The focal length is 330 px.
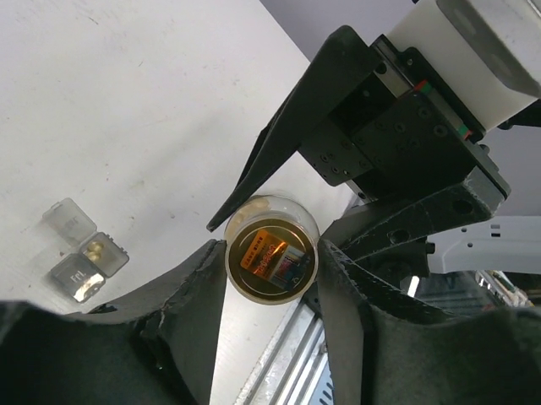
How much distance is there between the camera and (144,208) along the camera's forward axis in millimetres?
357

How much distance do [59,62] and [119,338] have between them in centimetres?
40.6

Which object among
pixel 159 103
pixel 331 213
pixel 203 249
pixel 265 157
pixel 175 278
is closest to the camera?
pixel 175 278

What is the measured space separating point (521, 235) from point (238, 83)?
15.66 inches

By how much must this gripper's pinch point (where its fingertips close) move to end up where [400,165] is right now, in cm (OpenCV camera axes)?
(6.4, -3.8, 1.4)

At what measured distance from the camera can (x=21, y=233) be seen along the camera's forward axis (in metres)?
0.291

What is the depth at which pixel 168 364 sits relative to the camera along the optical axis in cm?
7.0

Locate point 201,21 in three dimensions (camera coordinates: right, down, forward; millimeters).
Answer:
(-101, -269, 480)

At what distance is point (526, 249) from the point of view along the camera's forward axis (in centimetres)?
32.3

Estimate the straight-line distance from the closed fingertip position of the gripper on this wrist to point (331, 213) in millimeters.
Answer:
376

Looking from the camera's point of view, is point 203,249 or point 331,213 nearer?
point 203,249

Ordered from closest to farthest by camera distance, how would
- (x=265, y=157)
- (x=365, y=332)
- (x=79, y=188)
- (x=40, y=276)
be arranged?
(x=365, y=332) < (x=265, y=157) < (x=40, y=276) < (x=79, y=188)

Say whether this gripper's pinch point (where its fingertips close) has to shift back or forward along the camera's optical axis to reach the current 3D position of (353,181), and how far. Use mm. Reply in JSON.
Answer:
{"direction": "forward", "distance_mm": 60}

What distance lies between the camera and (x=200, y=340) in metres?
0.099

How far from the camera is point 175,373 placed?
7.5 centimetres

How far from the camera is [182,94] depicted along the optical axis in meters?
0.425

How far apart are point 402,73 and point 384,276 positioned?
0.302 metres

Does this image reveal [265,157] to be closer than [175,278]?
No

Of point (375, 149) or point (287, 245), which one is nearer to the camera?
point (287, 245)

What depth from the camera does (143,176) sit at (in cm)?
36.7

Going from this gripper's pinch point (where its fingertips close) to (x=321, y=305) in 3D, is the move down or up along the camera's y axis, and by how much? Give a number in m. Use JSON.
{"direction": "down", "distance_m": 0.021}

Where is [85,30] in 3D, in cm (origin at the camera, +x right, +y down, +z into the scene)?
(-21.4, -20.2, 37.8)

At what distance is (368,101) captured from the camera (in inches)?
6.40

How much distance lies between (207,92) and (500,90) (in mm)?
384

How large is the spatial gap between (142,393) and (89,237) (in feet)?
0.971

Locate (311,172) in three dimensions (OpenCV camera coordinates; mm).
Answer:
(63, -52, 515)
